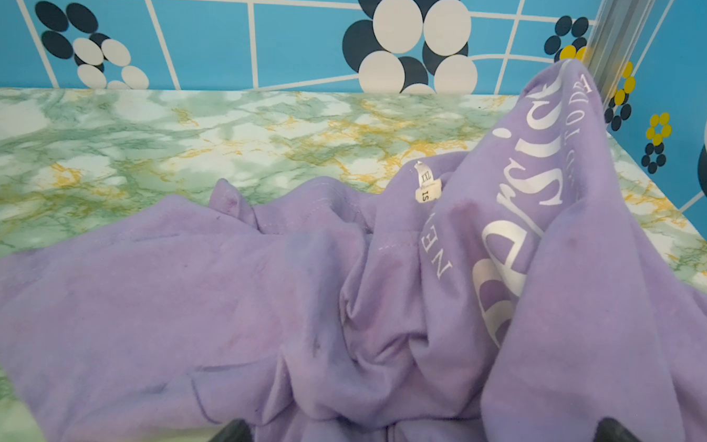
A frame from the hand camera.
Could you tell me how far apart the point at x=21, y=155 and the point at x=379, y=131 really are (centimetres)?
27.9
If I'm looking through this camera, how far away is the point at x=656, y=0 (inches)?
13.5
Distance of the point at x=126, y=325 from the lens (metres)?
0.208
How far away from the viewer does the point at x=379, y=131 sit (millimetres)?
344
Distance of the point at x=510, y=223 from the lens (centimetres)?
13.0
